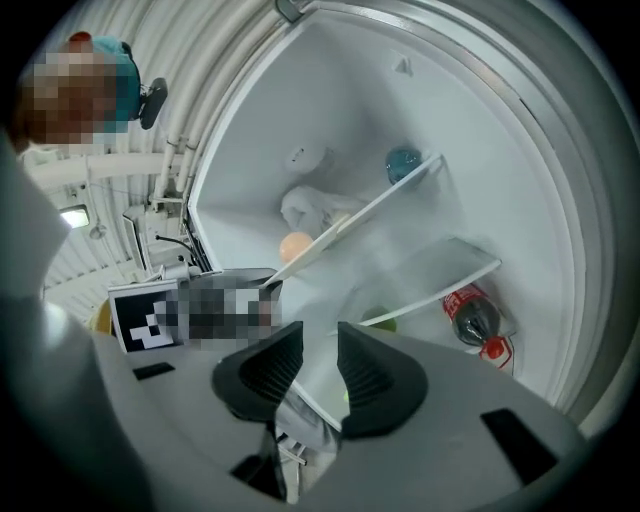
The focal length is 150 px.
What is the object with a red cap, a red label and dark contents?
It is a plastic bottle of dark soda.

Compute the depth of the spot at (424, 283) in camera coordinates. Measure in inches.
~18.0 inches

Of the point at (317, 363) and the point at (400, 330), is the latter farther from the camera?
yep

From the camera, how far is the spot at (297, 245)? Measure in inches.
~7.5 inches

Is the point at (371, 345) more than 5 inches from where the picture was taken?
nope

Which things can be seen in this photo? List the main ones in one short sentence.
In view are a white compartment with shelves, a bottle, a blue round object, a pale orange round object, a crumpled white item, a green object, a black-and-white marker and black gripper jaws.

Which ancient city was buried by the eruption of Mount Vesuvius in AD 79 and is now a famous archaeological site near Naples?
The city was Pompeii.

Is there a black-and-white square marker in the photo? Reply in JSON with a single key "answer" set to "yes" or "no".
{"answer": "yes"}

